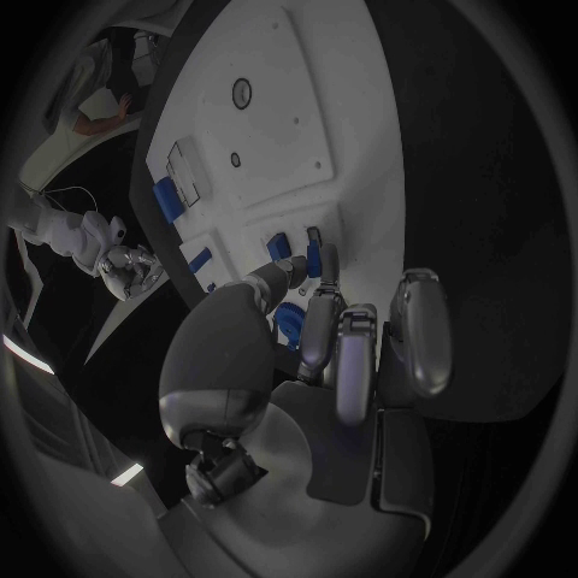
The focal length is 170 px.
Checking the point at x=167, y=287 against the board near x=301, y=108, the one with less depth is the board near x=301, y=108.
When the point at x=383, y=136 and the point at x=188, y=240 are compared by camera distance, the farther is the point at x=188, y=240.
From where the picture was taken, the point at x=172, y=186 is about twenty-one centimetres away.
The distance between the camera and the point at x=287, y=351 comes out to thirty-five centimetres.
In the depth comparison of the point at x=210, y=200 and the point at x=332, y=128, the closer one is the point at x=332, y=128.
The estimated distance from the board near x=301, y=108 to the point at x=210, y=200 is sixteen centimetres.
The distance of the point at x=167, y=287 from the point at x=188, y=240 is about one hundred twenty-three centimetres.
